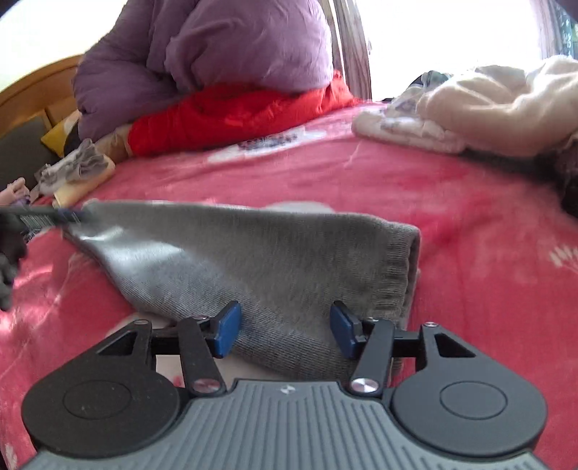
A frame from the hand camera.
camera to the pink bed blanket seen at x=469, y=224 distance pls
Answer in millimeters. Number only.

200

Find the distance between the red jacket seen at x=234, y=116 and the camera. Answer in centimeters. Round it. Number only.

54

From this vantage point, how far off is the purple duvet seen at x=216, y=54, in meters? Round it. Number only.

0.47

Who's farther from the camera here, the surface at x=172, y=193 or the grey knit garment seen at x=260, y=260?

surface at x=172, y=193

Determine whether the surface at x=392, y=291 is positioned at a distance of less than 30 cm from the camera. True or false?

True

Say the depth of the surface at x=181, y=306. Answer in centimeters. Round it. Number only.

16

